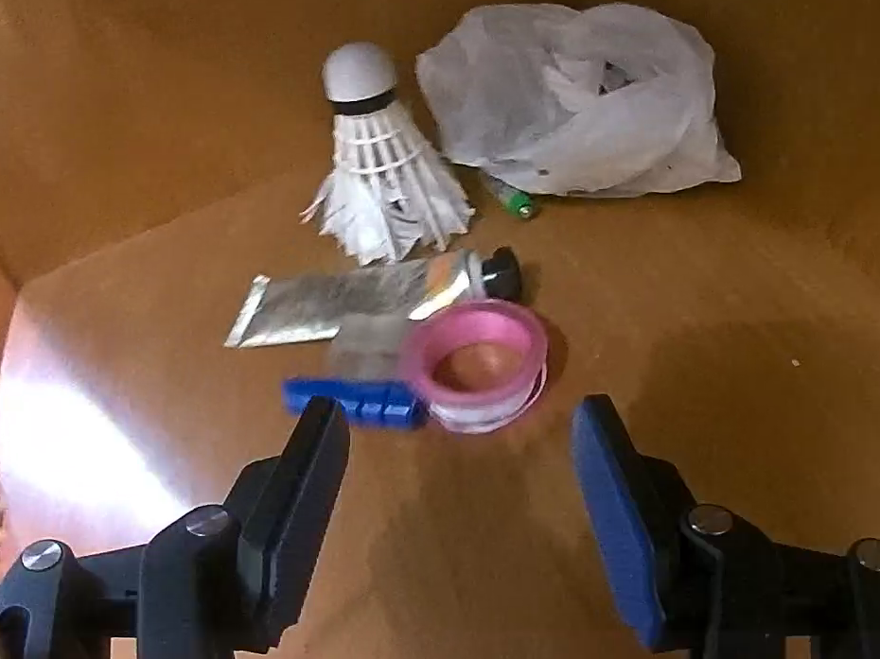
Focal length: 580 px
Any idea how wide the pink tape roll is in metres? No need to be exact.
roughly 0.04 metres
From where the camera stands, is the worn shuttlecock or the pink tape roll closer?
the pink tape roll
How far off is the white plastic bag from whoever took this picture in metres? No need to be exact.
roughly 0.19 metres
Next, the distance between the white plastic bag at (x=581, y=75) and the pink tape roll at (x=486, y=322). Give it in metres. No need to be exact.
roughly 0.09 metres
